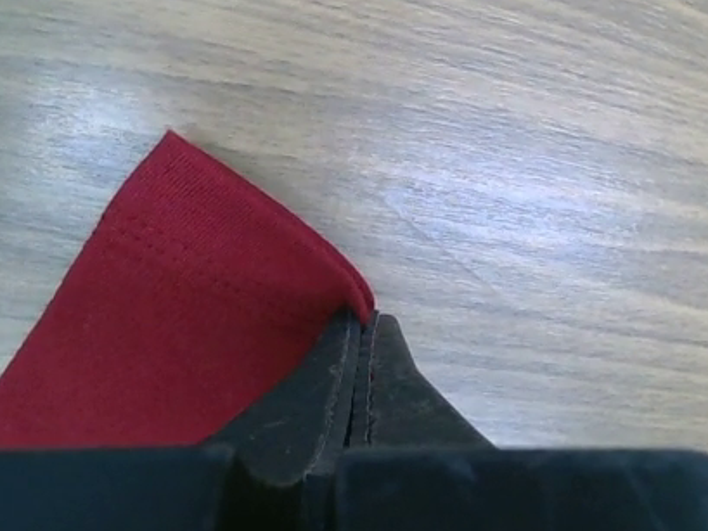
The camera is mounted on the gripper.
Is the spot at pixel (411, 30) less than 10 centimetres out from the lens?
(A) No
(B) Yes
A
